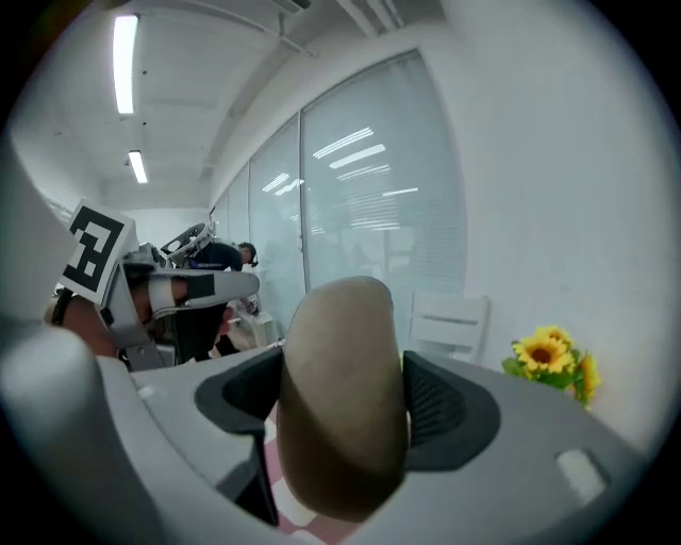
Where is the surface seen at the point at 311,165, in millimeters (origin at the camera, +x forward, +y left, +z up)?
(1082, 242, 818)

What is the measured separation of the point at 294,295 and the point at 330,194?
921mm

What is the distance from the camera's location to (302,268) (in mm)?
1278

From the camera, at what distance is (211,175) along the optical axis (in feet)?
8.812

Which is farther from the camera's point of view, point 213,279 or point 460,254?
point 460,254

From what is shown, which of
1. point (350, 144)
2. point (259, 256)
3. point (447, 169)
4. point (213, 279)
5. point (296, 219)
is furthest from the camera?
point (259, 256)

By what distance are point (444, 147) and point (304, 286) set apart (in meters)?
1.282

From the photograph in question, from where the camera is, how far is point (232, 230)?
2234 millimetres

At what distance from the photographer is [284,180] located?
4.229ft

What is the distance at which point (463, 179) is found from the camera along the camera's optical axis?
21.41 inches

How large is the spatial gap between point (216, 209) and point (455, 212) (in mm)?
3966

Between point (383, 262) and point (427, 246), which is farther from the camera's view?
point (383, 262)

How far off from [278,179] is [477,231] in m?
1.595

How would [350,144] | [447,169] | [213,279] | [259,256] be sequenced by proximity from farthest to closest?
[259,256] > [350,144] > [447,169] > [213,279]

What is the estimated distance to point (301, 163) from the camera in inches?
44.80

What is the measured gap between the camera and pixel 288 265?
141.5 cm

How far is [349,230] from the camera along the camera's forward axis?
974 millimetres

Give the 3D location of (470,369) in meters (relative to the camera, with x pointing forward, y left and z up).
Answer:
(0.053, -0.056, -0.043)

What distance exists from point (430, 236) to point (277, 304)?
1595 mm

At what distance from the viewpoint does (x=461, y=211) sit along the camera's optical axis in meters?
0.593

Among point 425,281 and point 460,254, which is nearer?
point 460,254

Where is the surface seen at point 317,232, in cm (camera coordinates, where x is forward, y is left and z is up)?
(113.8, 18.4, 29.1)

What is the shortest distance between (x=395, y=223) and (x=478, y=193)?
0.413 metres
